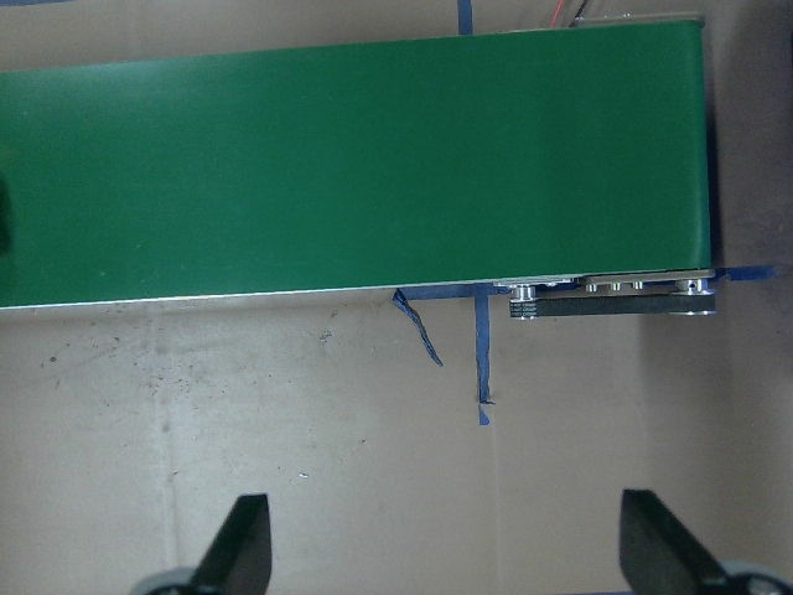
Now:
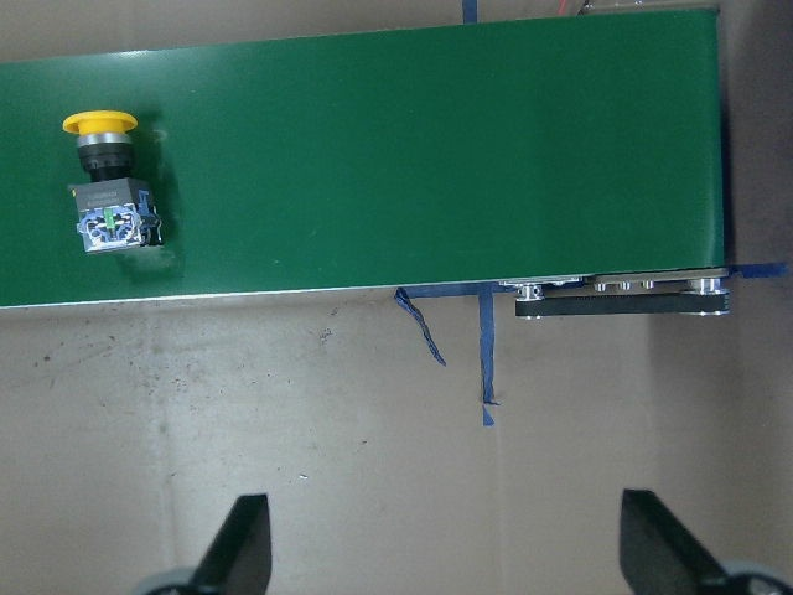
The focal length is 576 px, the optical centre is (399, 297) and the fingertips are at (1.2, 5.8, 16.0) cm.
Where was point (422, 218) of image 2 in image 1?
[421, 221]
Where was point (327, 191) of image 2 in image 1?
[328, 195]
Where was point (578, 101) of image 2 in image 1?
[571, 108]
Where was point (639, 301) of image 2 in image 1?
[630, 302]
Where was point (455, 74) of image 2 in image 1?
[452, 83]
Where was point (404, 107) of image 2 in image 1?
[403, 114]
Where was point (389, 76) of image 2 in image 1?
[388, 84]
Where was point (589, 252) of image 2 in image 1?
[581, 252]
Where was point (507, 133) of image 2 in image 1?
[503, 139]
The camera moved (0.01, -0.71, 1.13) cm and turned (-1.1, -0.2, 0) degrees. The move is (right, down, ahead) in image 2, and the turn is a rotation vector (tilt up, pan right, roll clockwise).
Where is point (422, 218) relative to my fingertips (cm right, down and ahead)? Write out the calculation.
Match in image 1: (421, 221)
Lens distortion: small
Corrected for the turn = (421, 221) rotated by (1.1, 0.2, 0) degrees = (423, 210)
Parallax in y = 210 - 218 = -8 px, too small to triangulate
Depth by eye ~ 34.4 cm
Right of the camera = (x - centre x) * depth / focal length = (422 - 399) * 34.4 / 576 = 1.4 cm
Down from the camera = (y - centre y) * depth / focal length = (218 - 297) * 34.4 / 576 = -4.7 cm
From the fingertips = (right, down, depth) - fingertips = (1.4, -4.7, 34.4) - (1.2, 5.8, 16.0) = (0.2, -10.5, 18.4) cm
Is that point where the fingertips would close? no
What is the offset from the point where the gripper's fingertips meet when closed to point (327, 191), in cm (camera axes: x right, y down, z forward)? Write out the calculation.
Match in image 1: (328, 195)
Lens distortion: small
Corrected for the turn = (328, 195) rotated by (1.1, 0.2, 0) degrees = (330, 184)
Parallax in y = 184 - 191 = -7 px, too small to triangulate
Depth by eye ~ 34.6 cm
Right of the camera = (x - centre x) * depth / focal length = (327 - 399) * 34.6 / 576 = -4.3 cm
Down from the camera = (y - centre y) * depth / focal length = (191 - 297) * 34.6 / 576 = -6.4 cm
From the fingertips = (right, down, depth) - fingertips = (-4.3, -6.4, 34.6) - (1.2, 5.8, 16.0) = (-5.5, -12.2, 18.6) cm
Is that point where the fingertips would close? no
